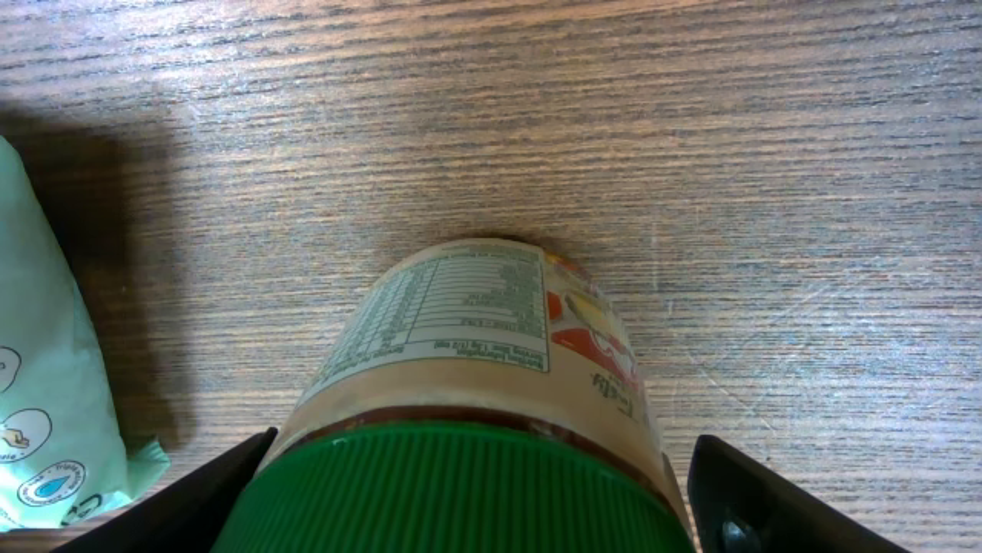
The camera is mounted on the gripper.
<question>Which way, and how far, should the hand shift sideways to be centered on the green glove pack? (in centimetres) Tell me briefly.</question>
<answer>Just about 10.1 cm to the left.</answer>
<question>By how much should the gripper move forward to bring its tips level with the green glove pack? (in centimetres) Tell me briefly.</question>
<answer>1.6 cm or so.</answer>
